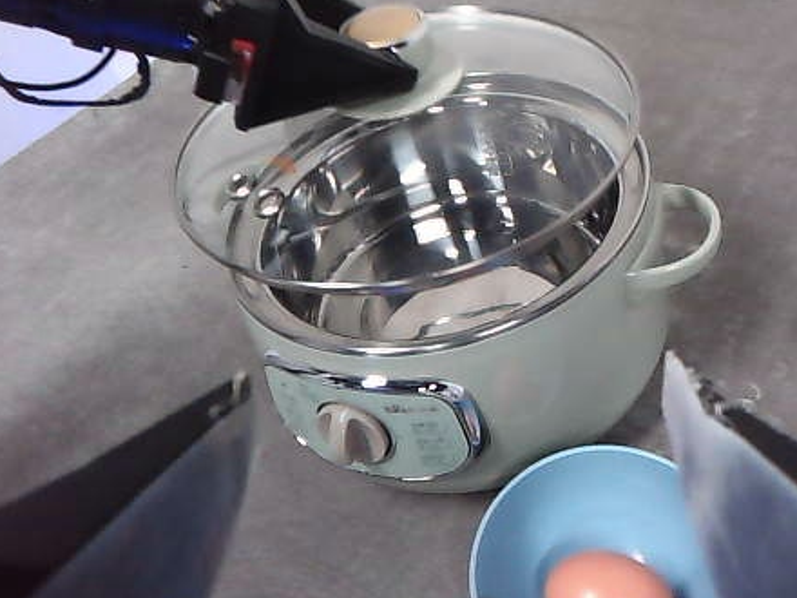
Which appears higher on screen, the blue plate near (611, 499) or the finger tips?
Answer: the finger tips
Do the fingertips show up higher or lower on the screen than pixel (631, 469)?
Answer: higher
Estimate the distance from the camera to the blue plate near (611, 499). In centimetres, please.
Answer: 40.2
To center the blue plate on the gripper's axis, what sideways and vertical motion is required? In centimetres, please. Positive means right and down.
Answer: 7.1, 19.2
